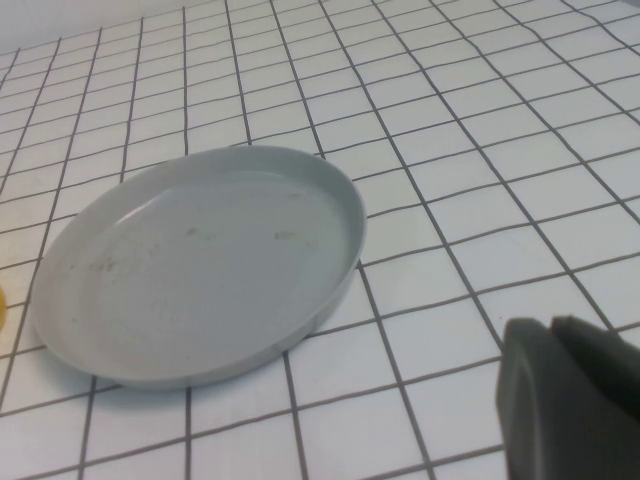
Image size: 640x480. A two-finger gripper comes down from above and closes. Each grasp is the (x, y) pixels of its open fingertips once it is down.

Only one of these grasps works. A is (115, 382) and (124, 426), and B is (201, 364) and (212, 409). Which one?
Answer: B

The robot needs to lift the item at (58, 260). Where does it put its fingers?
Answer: [[315, 277], [363, 306]]

